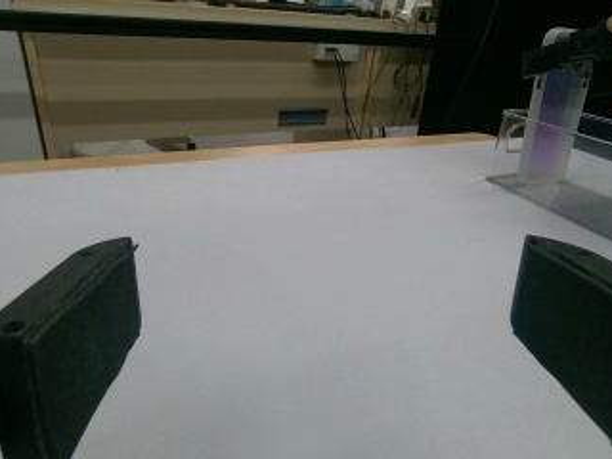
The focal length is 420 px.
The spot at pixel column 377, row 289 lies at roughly 10.3 in from the camera.
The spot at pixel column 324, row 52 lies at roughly 59.9 in from the camera.
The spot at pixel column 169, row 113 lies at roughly 55.3 in from the camera.
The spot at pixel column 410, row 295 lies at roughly 10.2 in from the camera.
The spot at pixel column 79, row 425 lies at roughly 2.6 in from the camera.
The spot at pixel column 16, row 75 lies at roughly 44.7 in from the camera.
